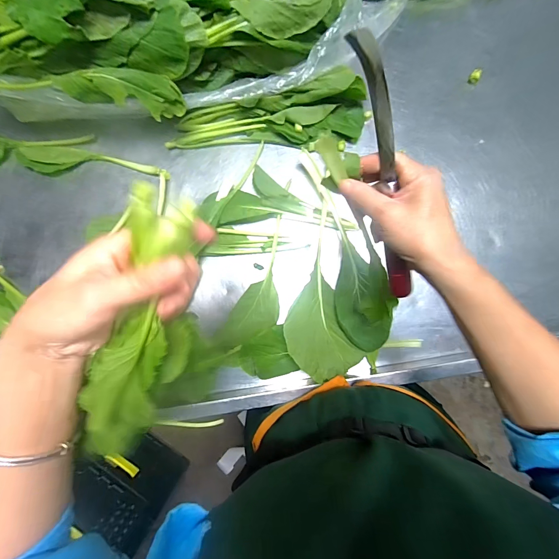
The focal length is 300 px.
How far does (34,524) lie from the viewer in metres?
0.220

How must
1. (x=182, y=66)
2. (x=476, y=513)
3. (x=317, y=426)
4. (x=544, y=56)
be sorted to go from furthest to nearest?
1. (x=544, y=56)
2. (x=182, y=66)
3. (x=317, y=426)
4. (x=476, y=513)

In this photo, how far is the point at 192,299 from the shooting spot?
50.4cm

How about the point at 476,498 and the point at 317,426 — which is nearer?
the point at 476,498

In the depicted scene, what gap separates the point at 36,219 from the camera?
53.2cm

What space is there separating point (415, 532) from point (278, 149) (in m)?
0.504

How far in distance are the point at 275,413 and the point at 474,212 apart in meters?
0.445

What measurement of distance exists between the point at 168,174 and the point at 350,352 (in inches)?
16.51

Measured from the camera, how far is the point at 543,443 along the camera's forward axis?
0.227 metres

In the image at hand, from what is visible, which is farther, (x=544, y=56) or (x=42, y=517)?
(x=544, y=56)

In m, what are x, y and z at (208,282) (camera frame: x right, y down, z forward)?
(-0.120, 0.005, 0.506)

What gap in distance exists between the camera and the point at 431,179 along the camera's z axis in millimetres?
245

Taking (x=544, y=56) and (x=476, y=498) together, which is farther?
(x=544, y=56)

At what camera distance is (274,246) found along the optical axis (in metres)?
0.481

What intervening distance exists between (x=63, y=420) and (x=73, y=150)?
50.4 cm

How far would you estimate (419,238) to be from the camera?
241 mm

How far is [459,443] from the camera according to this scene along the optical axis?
0.355m

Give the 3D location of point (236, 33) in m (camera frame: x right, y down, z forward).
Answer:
(-0.060, -0.340, 0.417)

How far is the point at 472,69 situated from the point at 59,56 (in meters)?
0.625

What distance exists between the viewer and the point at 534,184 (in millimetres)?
491

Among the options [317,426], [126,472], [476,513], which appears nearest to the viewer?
[476,513]

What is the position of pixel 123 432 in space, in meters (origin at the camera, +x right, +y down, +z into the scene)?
(-0.133, 0.129, 0.256)

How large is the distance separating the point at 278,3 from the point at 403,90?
243mm
